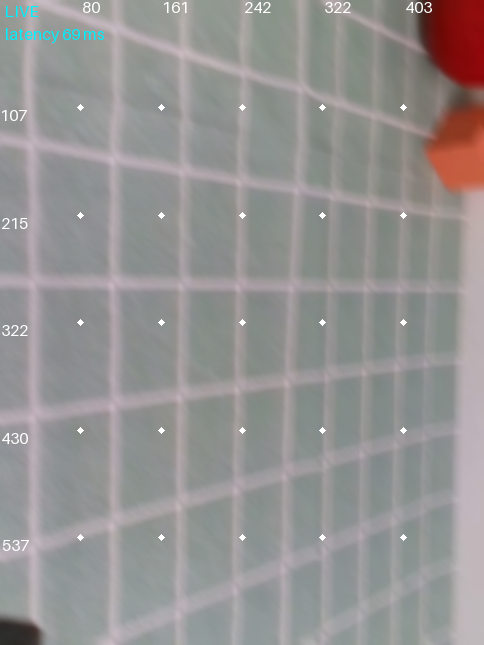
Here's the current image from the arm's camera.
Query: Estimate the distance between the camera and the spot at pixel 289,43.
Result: Close to 15.8 inches.
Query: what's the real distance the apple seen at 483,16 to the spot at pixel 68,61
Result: Best guess: 10.5 inches.
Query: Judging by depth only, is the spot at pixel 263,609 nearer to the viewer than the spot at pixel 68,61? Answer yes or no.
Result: No.
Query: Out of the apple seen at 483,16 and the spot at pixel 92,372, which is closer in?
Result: It looks like the spot at pixel 92,372 is nearer.
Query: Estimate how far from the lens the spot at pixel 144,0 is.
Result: Around 12.8 inches.
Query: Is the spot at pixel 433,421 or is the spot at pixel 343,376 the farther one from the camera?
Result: The spot at pixel 433,421 is further away.
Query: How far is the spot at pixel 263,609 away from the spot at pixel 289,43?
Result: Best guess: 11.3 inches.
